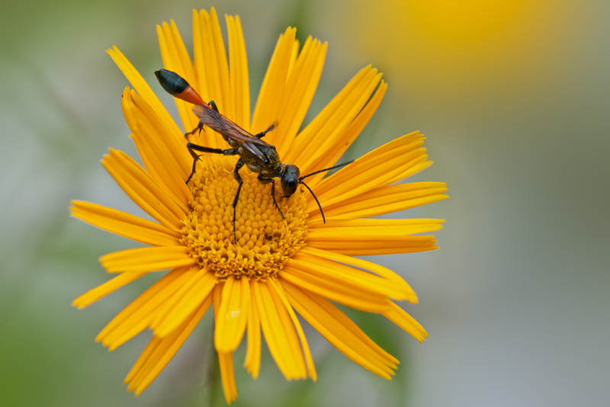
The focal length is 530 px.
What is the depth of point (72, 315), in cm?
6.3
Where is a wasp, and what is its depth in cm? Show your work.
Pixel: (239, 145)
Edges: (155, 74), (325, 219)
Size in pixels = √((325 − 155)² + (219 − 74)²) = 223 px
Real size ≈ 2.4 cm
Distance = focal length × real size / size in pixels = 530 × 2.4 / 223 = 5.7 cm
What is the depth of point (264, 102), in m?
0.061
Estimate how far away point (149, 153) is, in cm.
5.1
